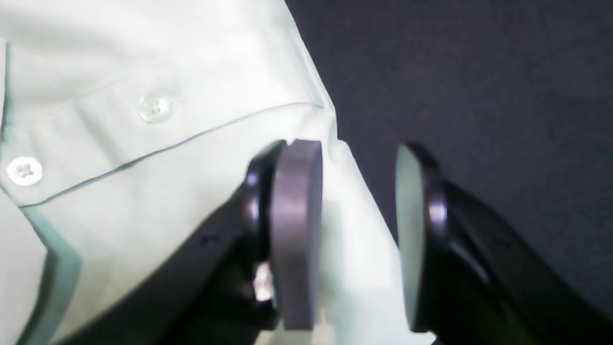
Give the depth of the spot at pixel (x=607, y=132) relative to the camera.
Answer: ~19.1 cm
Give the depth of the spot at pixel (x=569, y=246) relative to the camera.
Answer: ~19.2 cm
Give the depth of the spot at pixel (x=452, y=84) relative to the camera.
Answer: ~19.9 cm
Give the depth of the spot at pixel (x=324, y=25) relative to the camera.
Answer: ~20.5 cm
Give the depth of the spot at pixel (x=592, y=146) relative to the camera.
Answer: ~19.2 cm
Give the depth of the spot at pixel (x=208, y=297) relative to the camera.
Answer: ~7.1 cm
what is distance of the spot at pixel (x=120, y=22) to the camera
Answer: ~18.9 cm
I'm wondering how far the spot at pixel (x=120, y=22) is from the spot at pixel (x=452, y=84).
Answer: ~14.3 cm
